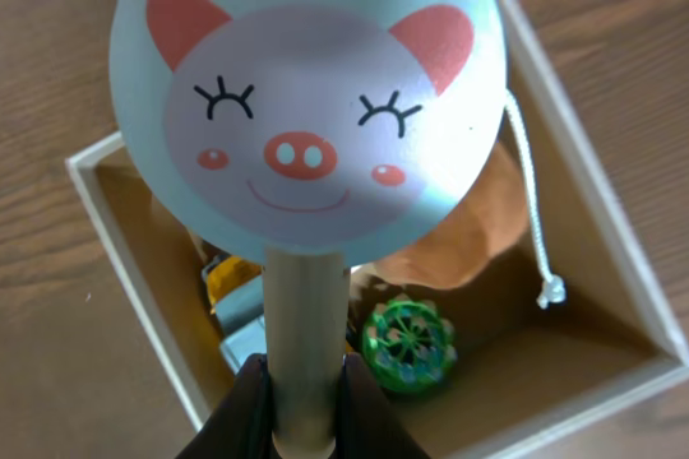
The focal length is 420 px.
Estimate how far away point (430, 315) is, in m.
0.24
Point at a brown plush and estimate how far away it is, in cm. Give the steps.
Location: (445, 259)
Edges: (413, 283), (522, 177)
Apparent span = √((522 − 413)² + (283 − 177)²) = 152 px
True span ≈ 7.0 cm
Distance from the camera = focal length × true span ÷ apparent span = 420 × 7.0 ÷ 152 = 19.3 cm
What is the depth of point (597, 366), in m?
0.18
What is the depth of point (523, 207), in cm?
19.0
